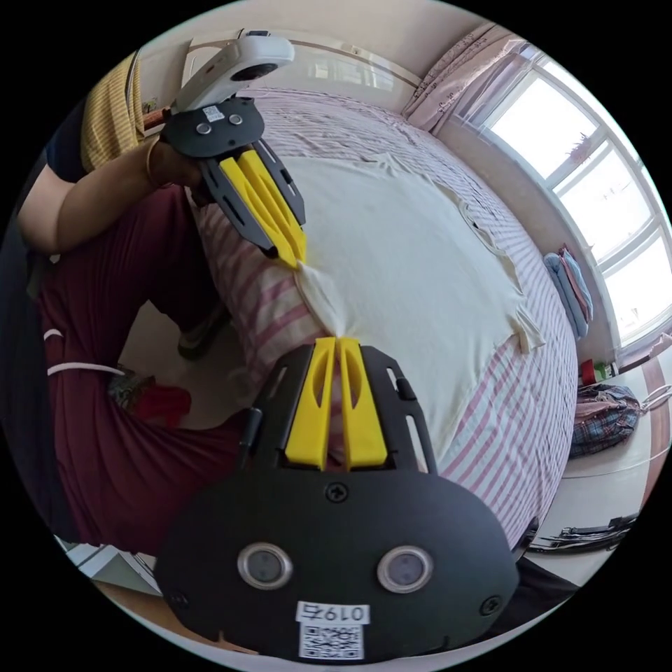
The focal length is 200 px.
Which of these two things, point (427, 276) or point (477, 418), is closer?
point (477, 418)

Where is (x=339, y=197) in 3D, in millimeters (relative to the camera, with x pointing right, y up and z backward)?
(2, 297, -343)

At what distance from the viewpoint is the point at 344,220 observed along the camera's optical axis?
0.317 metres

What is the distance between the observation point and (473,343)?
32.3 cm

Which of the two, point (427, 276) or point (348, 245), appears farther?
point (427, 276)

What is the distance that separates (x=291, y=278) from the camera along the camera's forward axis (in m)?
0.254

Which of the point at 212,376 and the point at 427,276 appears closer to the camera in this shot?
the point at 427,276

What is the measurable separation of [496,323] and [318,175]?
54.6cm

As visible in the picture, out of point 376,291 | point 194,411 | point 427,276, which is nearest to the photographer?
point 376,291

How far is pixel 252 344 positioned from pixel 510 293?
28.86 inches

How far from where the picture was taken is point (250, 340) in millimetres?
292

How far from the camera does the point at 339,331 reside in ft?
0.789

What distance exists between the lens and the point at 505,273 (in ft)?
1.709

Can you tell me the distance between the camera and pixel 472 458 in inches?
9.68

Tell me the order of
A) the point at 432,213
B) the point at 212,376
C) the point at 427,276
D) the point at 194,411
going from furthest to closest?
the point at 212,376, the point at 194,411, the point at 432,213, the point at 427,276

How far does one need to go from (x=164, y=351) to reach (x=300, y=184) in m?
1.002

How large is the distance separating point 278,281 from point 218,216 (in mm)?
224

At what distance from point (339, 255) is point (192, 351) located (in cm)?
85.5

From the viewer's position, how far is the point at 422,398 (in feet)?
0.810

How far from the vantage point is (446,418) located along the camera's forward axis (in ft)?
0.806

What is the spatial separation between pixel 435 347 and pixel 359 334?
0.132m

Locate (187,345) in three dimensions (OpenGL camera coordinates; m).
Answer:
(-0.681, -0.019, -0.734)

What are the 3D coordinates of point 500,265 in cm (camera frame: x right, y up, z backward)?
(57.7, 26.8, -52.7)
